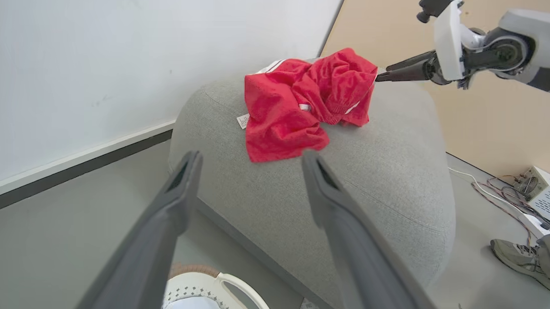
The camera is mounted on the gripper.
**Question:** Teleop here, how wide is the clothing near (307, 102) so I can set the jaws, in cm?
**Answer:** 21.4 centimetres

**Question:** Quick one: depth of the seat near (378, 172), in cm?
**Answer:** 40.0 centimetres

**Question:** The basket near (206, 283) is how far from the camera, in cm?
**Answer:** 39.4 centimetres

